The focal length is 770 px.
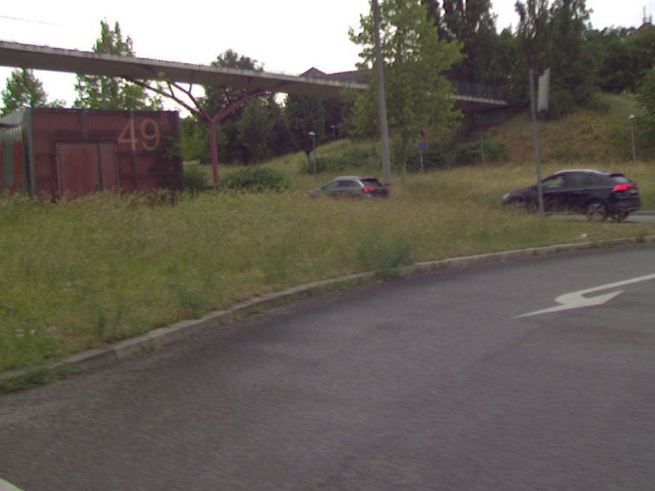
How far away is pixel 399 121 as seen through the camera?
125 ft

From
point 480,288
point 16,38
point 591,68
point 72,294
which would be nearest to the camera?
point 72,294

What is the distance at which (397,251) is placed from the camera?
37.5 feet

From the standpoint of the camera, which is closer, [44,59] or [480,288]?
[480,288]

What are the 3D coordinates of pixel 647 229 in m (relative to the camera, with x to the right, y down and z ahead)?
(6.61, -0.31, 15.48)

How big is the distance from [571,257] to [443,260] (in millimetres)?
2396

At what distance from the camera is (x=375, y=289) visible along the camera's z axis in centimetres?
1027

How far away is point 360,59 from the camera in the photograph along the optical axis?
40.8 meters

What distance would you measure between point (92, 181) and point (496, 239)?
11.6 m

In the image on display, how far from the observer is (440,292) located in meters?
9.72

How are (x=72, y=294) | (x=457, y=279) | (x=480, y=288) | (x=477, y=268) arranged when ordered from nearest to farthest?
1. (x=72, y=294)
2. (x=480, y=288)
3. (x=457, y=279)
4. (x=477, y=268)

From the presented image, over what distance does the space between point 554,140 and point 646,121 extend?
7060 mm

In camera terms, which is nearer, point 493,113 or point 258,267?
point 258,267

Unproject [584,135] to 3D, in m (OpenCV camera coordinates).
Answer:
(20.20, -8.36, 58.54)

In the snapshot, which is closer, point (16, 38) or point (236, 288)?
point (236, 288)

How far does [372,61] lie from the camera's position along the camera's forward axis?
39.2m

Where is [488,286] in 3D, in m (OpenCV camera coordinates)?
(2.14, 0.53, 10.10)

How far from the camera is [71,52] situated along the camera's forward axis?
38999 mm

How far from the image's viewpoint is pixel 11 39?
3681cm

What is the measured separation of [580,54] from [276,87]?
27.8 metres

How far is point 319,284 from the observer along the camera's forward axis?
32.9ft

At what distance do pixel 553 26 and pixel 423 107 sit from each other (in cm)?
4423

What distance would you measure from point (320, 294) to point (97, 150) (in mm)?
13472
